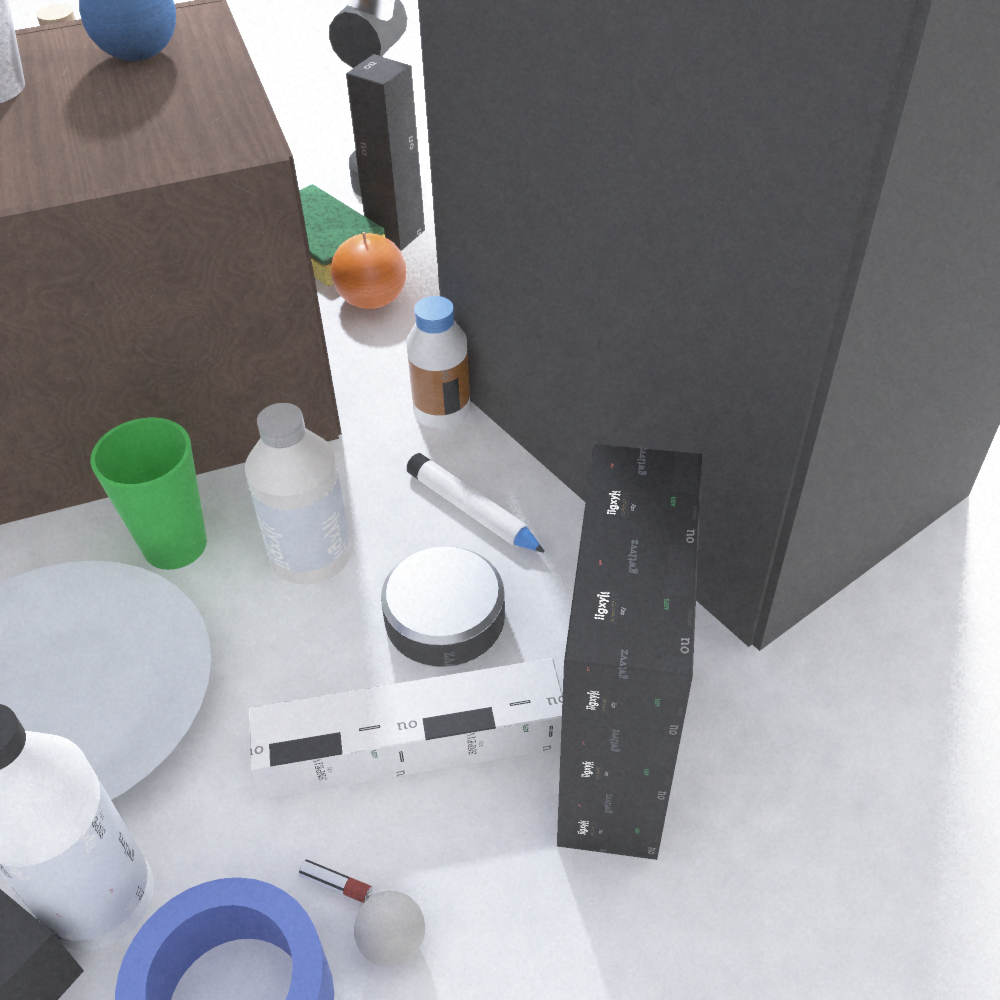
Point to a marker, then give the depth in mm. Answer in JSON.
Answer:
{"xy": [472, 502], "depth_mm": 845}

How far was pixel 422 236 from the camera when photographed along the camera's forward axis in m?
1.109

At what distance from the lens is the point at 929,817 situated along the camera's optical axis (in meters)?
0.686

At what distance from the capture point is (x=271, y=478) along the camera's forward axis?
0.745 m

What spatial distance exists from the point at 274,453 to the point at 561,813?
0.296 m

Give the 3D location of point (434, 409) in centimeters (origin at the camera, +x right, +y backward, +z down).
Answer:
(-5.3, -90.9, -7.4)

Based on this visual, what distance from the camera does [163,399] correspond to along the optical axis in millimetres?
831

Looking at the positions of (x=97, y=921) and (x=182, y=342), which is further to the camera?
(x=182, y=342)

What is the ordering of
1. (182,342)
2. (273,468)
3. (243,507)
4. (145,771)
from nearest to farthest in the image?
1. (145,771)
2. (273,468)
3. (182,342)
4. (243,507)

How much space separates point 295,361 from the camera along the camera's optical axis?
84.8 cm

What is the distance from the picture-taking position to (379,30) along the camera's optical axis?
1.017 metres

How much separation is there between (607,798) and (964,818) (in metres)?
0.235

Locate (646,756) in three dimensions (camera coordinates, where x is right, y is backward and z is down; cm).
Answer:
(7.6, -58.3, 13.4)

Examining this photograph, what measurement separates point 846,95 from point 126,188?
0.448m

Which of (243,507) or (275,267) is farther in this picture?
(243,507)

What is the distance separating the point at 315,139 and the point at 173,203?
553mm

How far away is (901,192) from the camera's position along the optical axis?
515 mm

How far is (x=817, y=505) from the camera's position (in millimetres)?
678
